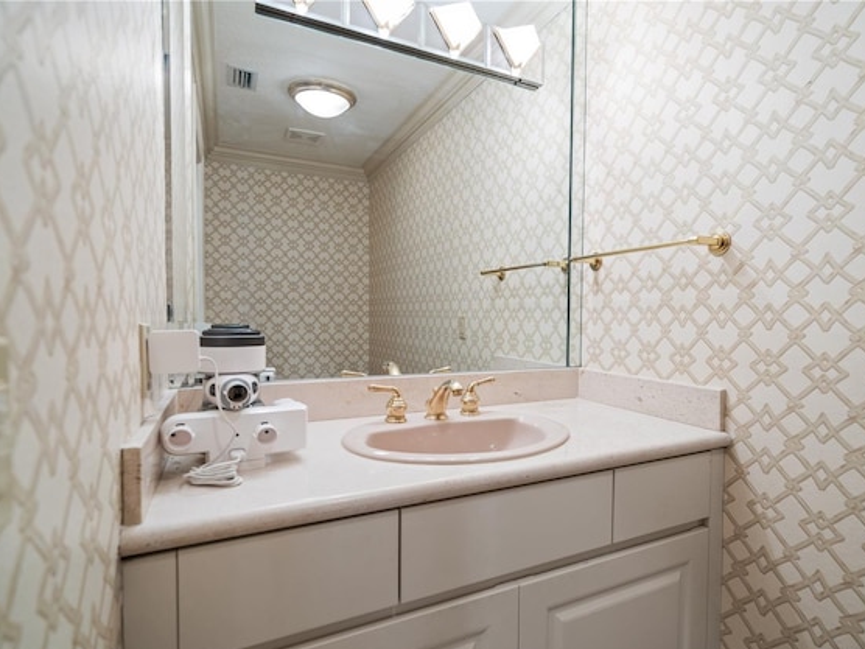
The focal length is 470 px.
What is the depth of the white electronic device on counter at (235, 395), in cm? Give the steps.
Edges: (227, 324), (227, 486)
Real size ≈ 28.5 cm
Size in pixels = 486 − 324 = 162 px
Depth = focal length × real size / size in pixels = 470 × 28.5 / 162 = 82.7 cm
